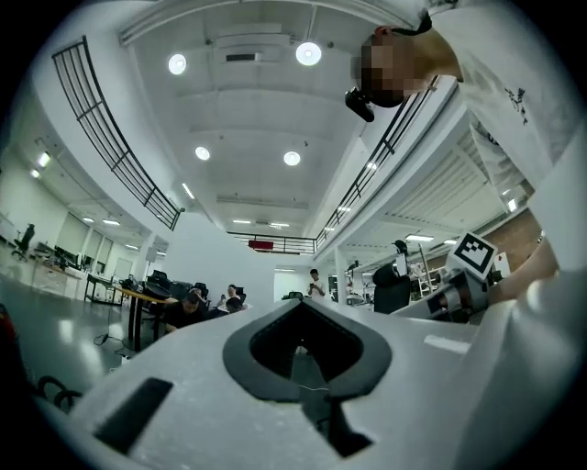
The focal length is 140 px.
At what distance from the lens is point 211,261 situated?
389.1cm

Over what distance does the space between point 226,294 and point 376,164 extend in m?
5.11

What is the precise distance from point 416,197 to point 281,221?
777.2cm

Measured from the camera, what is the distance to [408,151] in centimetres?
139.6

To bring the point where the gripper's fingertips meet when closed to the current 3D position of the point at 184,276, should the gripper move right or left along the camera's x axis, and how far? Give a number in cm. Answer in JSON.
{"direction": "left", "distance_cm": 341.5}

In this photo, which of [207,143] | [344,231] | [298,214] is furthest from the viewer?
[298,214]

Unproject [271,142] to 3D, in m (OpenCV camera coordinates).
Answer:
(-0.941, -3.382, 4.524)

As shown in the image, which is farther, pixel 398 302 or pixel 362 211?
pixel 362 211

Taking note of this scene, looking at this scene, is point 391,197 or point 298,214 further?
point 298,214

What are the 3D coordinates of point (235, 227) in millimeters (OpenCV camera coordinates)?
(-4139, -472, 8885)

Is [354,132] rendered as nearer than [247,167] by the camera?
Yes

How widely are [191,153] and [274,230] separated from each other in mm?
6545

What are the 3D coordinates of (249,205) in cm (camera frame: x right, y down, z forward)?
(-274.6, -168.1, 767.1)

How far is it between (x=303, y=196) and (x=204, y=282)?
5834mm

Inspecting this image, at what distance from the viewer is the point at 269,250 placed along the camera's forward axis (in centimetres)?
619.0

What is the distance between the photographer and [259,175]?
5.91 metres

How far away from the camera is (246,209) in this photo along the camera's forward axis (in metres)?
8.03

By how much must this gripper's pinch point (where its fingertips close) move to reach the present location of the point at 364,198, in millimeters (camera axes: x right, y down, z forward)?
(1307, -739, 2363)

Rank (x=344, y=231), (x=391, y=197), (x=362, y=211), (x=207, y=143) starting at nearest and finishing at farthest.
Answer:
(x=391, y=197) < (x=362, y=211) < (x=344, y=231) < (x=207, y=143)

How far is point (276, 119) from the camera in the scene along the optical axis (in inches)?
148.28

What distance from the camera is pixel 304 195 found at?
708.4 centimetres

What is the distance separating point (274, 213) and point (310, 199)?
243.4 cm

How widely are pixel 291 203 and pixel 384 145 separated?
5.74 m

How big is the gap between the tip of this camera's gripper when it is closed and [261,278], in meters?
4.37

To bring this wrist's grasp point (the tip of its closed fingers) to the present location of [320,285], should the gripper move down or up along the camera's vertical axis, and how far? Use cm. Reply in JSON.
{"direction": "down", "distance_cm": 106.2}

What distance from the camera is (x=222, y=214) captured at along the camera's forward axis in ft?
27.34

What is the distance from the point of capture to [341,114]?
11.468ft
